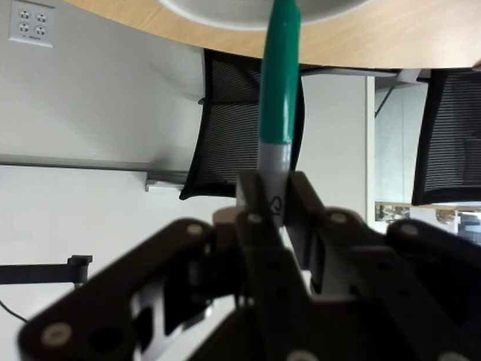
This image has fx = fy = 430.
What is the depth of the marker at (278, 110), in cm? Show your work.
Actual size ≈ 1.3 cm
Edge pixels: (260, 109), (295, 111)
Size in pixels = sqrt((295 - 260)^2 + (111 - 109)^2) = 35 px
Distance from the camera = focal length * actual size / size in pixels = 430 * 1.3 / 35 = 16.0 cm
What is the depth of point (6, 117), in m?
1.222
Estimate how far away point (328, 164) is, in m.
1.913
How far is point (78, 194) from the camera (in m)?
1.325
